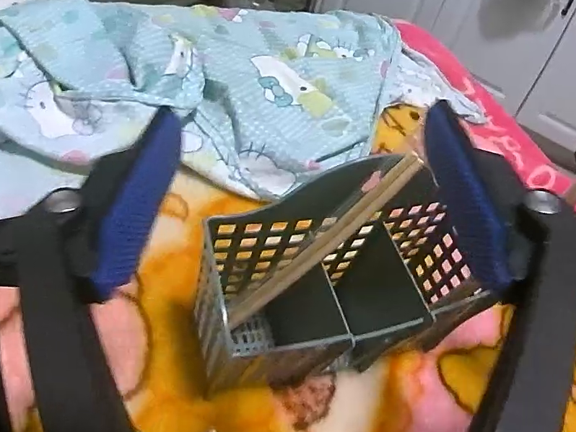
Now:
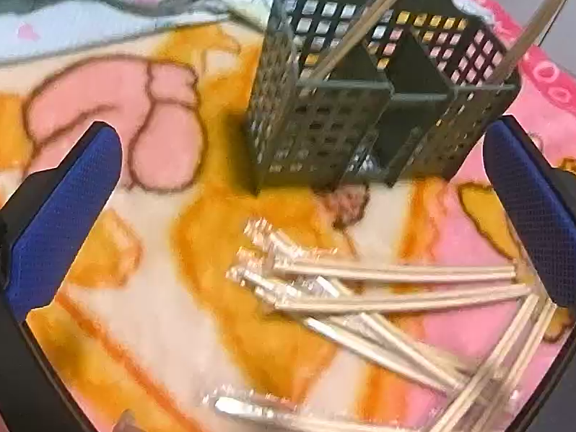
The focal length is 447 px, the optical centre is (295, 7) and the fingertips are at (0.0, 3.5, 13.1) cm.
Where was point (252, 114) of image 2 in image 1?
[199, 311]
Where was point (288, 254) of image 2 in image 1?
out of view
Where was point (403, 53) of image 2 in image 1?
[367, 255]
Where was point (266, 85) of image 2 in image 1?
[208, 297]
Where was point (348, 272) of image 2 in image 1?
out of view
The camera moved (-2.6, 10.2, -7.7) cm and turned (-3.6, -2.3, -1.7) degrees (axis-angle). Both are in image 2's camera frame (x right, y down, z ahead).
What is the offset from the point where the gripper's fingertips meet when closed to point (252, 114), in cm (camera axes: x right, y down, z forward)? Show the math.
Match in image 1: (199, 311)
Lens distortion: too large to triangulate
Depth ≈ 32.0 cm
Right of the camera = (x − centre x) × depth ÷ focal length = (252 − 295) × 32.0 ÷ 447 = -3.1 cm
Down from the camera = (y − centre y) × depth ÷ focal length = (114 − 7) × 32.0 ÷ 447 = 7.7 cm
From the fingertips = (right, down, depth) − fingertips = (-3.1, 7.7, 32.0) − (0.0, 3.5, 13.1) = (-3.1, 4.2, 18.9) cm
Would the fingertips close on that exact spot? no
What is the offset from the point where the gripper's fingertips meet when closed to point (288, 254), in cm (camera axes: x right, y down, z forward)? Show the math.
Match in image 1: out of view, so can't triangulate
Depth ≈ 23.8 cm
Right of the camera ≈ -0.4 cm
Down from the camera ≈ 14.8 cm
From the fingertips = (right, down, depth) − fingertips = (-0.4, 14.8, 23.8) − (0.0, 3.5, 13.1) = (-0.4, 11.3, 10.7) cm
Would the fingertips close on that exact spot? no
